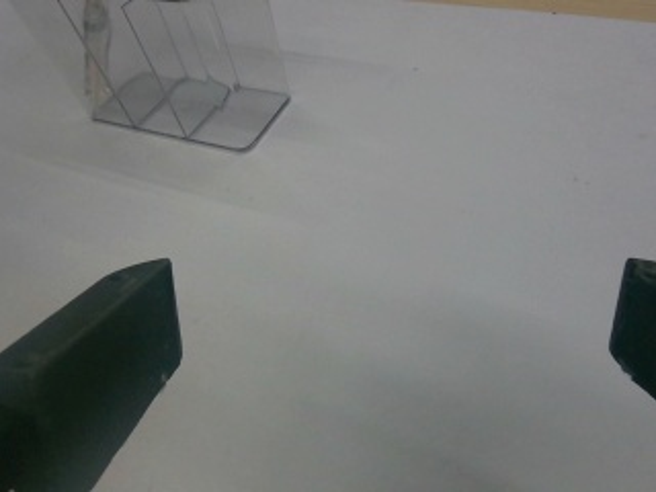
How much distance separates the camera from the spot at pixel 601,402? Answer in a sentence. -> It's about 15.2 centimetres away.
Between the spot at pixel 279,203 and the spot at pixel 579,154, what's the distance? Tell me briefly. -> Around 15.8 centimetres, point to point.
Camera distance of the spot at pixel 218,398? Answer in a sentence. -> I'd say 17.4 centimetres.
